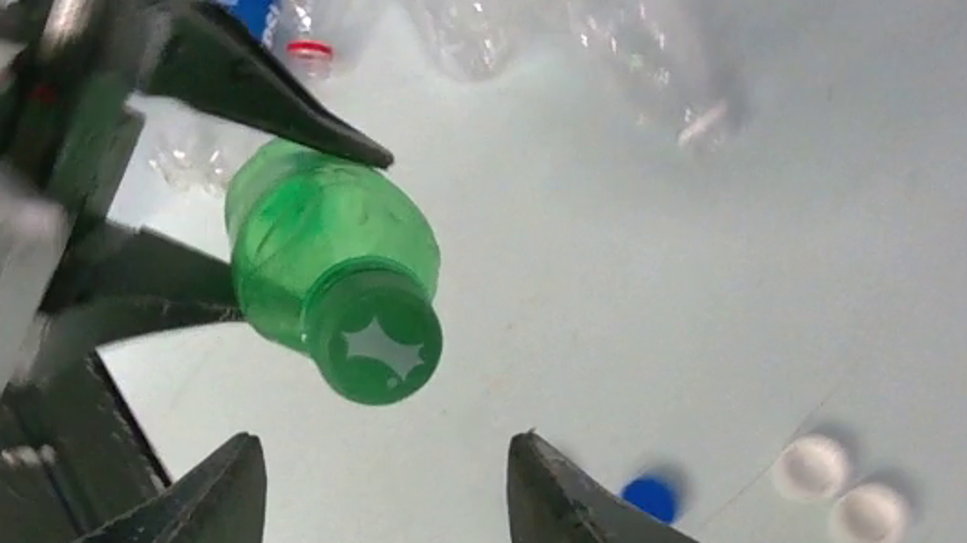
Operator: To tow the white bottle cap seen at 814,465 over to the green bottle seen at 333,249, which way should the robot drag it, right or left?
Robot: left
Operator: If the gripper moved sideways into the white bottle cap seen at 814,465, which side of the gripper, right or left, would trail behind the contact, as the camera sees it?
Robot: left
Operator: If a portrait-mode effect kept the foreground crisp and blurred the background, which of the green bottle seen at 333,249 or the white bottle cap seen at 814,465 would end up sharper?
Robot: the green bottle
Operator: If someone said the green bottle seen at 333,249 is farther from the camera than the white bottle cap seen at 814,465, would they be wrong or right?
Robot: wrong
